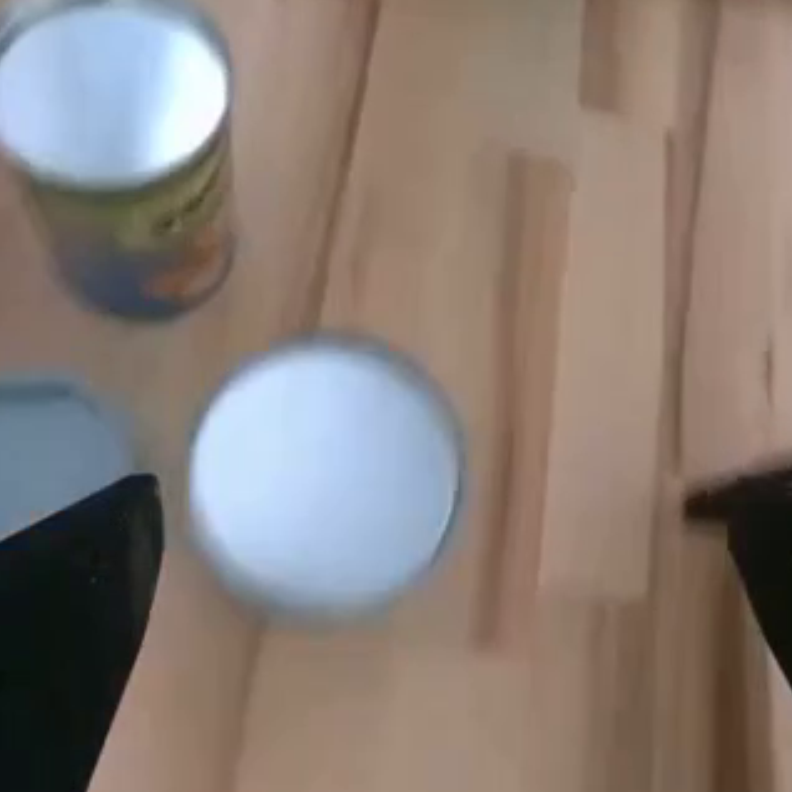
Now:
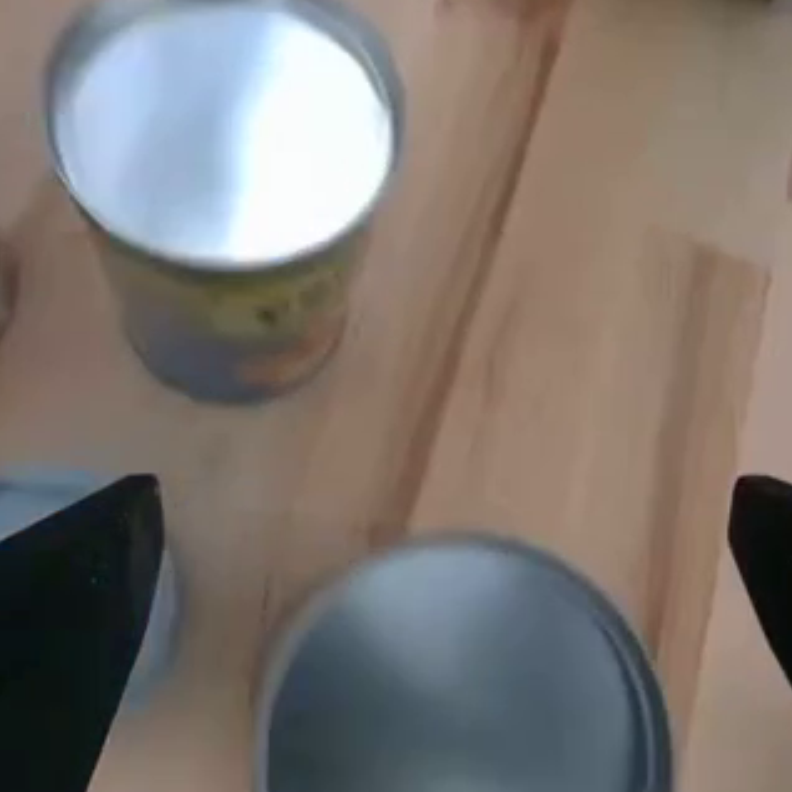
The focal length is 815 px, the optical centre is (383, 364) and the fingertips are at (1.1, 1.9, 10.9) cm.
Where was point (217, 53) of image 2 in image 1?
[94, 41]
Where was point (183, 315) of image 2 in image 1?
[97, 239]
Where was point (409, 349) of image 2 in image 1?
[288, 260]
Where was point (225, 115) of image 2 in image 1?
[106, 82]
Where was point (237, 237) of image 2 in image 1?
[127, 164]
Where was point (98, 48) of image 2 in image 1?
[9, 43]
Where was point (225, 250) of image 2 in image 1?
[119, 174]
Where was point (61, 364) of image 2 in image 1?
[12, 312]
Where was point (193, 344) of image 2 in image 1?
[110, 267]
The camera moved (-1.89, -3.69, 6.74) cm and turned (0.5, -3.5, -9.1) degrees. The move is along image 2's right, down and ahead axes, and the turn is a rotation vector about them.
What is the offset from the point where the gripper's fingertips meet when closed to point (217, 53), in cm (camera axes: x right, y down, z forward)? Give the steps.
Match in image 1: (94, 41)
Lens distortion: small, but the point shifts too little to triangulate reliably
Depth by eye ≈ 16.1 cm
Right of the camera = (x - centre x) · depth / focal length = (217 - 383) · 16.1 / 815 = -3.3 cm
Down from the camera = (y - centre y) · depth / focal length = (53 - 364) · 16.1 / 815 = -6.1 cm
Offset = (right, down, depth) - fingertips = (-3.3, -6.1, 16.1) - (1.1, 1.9, 10.9) = (-4.4, -8.0, 5.2) cm
Between the fingers? no
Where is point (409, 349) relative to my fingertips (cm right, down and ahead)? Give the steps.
Match in image 1: (288, 260)
Lens distortion: small
Corrected for the turn = (288, 260) rotated by (-0.5, 3.5, 9.1) degrees = (355, 258)
Disparity in y = 258 - 349 = -91 px
Pixels from centre = 258 - 364 = -106 px
Depth = (focal length · move down - pixels from centre · move ahead) / disparity = (815 · (-3.69) - (-106) · 6.74) / (-91) = (-3007.35 - (-714.44)) / (-91) = -2292.91 / (-91) = 25.2 cm
Right of the camera = (x - centre x) · depth / focal length = (409 - 383) · 25.2 / 815 = 0.8 cm
Down from the camera = (y - centre y) · depth / focal length = (349 - 364) · 25.2 / 815 = -0.5 cm
Offset = (right, down, depth) - fingertips = (0.8, -0.5, 25.2) - (1.1, 1.9, 10.9) = (-0.3, -2.4, 14.3) cm
Between the fingers? no
